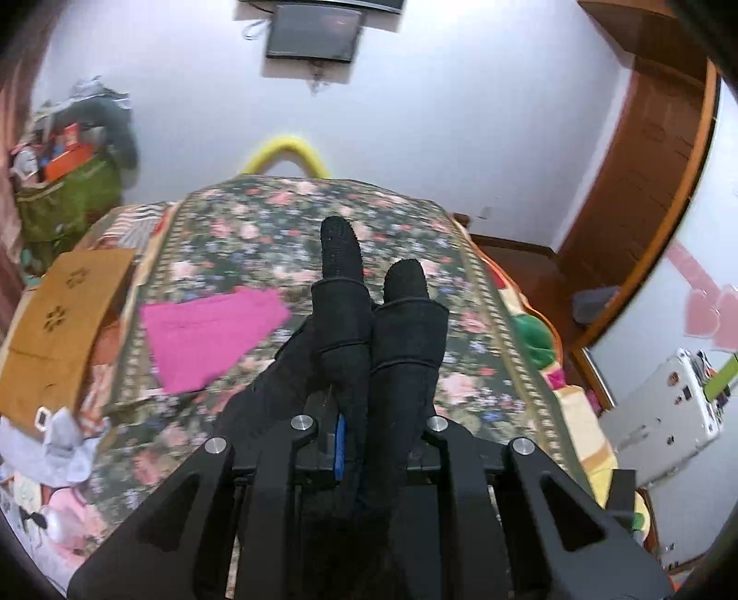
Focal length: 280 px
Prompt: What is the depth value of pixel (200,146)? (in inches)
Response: 42.7

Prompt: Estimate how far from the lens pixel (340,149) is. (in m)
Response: 1.292

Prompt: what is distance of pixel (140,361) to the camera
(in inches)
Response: 13.1

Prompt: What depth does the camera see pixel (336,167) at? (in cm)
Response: 135.8

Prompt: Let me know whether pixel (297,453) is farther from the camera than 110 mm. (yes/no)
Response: No.

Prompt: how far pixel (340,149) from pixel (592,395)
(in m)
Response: 1.789

